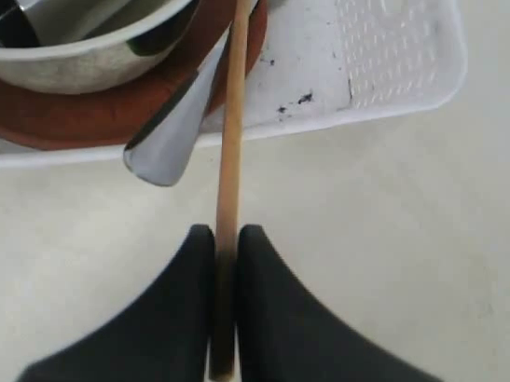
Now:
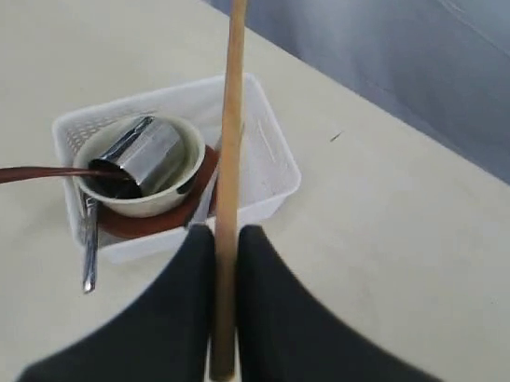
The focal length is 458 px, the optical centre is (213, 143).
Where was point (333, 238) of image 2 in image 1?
[454, 198]
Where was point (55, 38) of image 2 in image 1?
out of view
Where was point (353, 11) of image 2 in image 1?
out of view
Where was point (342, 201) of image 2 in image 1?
[491, 127]
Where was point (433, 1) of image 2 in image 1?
out of view
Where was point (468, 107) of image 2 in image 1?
out of view
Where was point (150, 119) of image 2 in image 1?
out of view
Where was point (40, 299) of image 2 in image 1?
out of view
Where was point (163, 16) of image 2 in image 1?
out of view
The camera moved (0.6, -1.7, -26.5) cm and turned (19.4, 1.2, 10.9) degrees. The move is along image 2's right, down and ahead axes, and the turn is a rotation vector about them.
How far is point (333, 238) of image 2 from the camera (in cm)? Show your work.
Same point in image 1: (454, 198)
Lens distortion: small
Without the rotation = (454, 198) rotated by (-19.4, -1.2, -10.9) degrees = (484, 314)
Shift in x = 484 − 333 = 151 px
Pixels from centre = 484 − 213 = 271 px
Depth = (focal length × move right − pixels from centre × move ahead) ÷ shift = (458 × 0.6 − 271 × (-26.5)) ÷ 151 = (274.8 − (-7181.5)) ÷ 151 = 7456.3 ÷ 151 = 49.4 cm
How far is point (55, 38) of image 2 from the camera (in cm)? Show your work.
Same point in image 1: out of view, so can't triangulate
Estimated depth ≈ 61.8 cm
